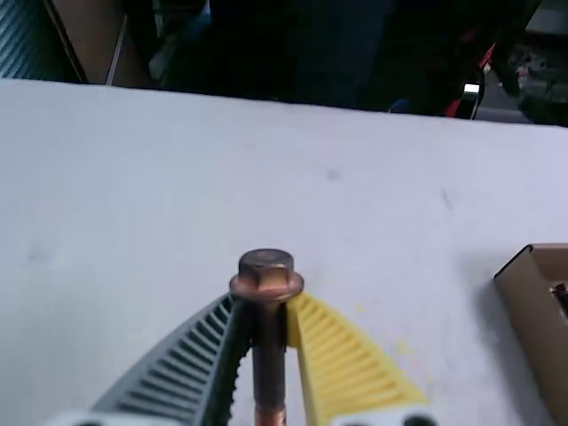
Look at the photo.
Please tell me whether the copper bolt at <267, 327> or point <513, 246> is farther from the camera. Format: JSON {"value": "point <513, 246>"}
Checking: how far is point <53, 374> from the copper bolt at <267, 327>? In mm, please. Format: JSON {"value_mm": 199}
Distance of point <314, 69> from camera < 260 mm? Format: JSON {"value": false}
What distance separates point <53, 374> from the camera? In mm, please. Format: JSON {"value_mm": 244}
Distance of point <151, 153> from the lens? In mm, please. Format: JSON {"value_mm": 362}
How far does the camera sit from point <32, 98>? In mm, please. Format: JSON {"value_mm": 388}
